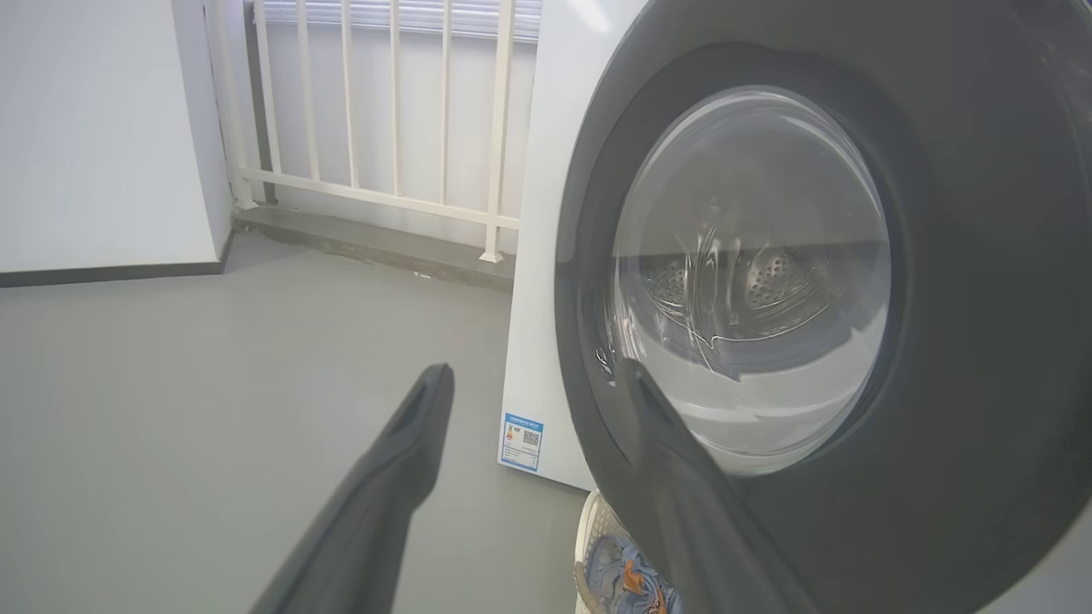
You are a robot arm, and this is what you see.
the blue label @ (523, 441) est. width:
0.072 m
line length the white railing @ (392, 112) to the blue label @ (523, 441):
1.317 m
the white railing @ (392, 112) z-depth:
1.455 m
